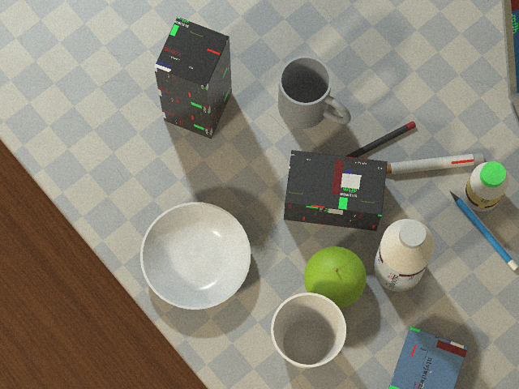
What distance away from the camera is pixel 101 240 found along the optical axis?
179.3 centimetres

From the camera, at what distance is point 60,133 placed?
1833 millimetres

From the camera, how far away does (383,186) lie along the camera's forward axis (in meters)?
1.731

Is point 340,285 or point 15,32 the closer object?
point 340,285

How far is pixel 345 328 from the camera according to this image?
1668mm

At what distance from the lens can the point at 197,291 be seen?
1.770 metres

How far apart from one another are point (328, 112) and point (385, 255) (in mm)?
240

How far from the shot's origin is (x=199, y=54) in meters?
1.657

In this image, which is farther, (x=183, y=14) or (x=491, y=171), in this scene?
(x=183, y=14)

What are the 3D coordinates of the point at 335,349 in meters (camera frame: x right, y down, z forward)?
(0.091, 0.186, 1.685)

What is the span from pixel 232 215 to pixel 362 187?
16.9cm

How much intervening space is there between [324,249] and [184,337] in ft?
0.681

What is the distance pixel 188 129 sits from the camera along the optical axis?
72.03 inches

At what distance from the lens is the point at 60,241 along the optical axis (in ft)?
8.217

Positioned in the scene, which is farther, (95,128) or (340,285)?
(95,128)

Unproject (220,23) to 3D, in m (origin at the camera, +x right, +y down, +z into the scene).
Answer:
(-0.051, -0.227, 1.876)

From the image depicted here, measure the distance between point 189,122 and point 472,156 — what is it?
1.199ft

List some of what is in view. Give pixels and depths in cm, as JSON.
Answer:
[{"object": "cup", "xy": [308, 330], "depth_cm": 175.8}, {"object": "bottle", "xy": [403, 254], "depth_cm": 164.3}]
